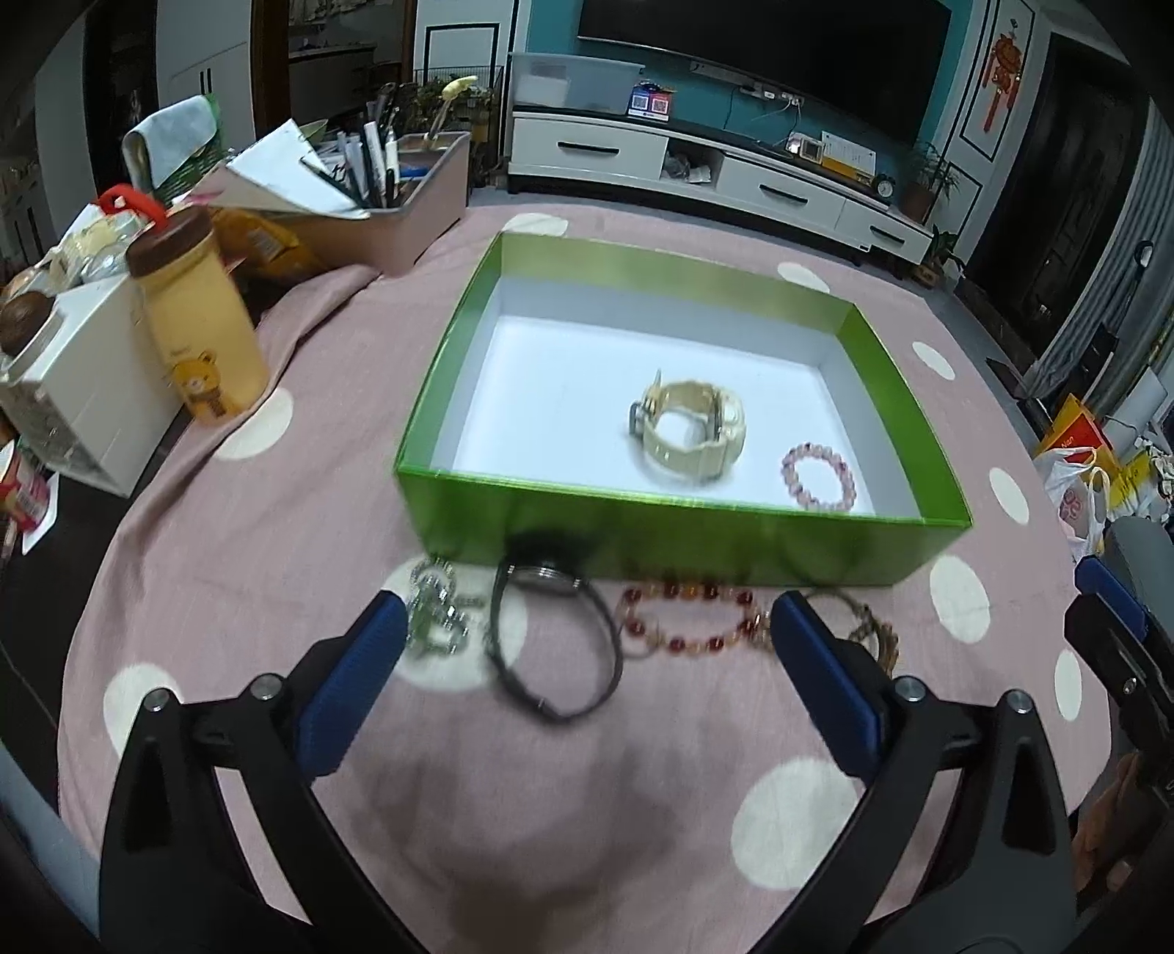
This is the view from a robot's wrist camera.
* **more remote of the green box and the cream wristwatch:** the cream wristwatch
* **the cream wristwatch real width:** 6.7cm
